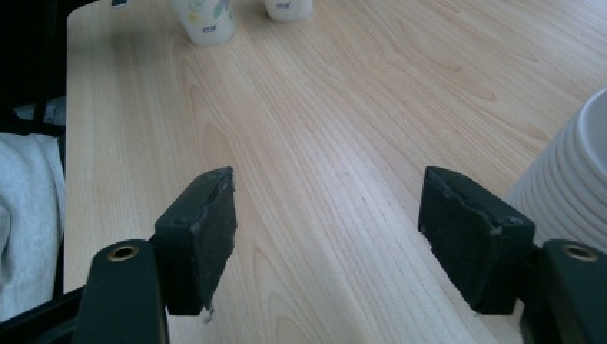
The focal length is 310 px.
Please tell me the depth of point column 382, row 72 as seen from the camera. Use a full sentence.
Relative to the camera, point column 382, row 72 sits at a depth of 11.3 in.
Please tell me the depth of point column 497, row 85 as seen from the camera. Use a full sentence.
Relative to the camera, point column 497, row 85 sits at a depth of 10.3 in.
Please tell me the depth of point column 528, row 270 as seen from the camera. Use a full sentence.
Relative to the camera, point column 528, row 270 sits at a depth of 2.6 in.
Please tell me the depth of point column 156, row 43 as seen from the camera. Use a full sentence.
Relative to the camera, point column 156, row 43 sits at a depth of 14.1 in.
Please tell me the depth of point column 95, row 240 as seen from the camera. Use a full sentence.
Relative to the camera, point column 95, row 240 sits at a depth of 8.8 in.
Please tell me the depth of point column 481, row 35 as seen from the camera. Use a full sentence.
Relative to the camera, point column 481, row 35 sits at a depth of 11.8 in.
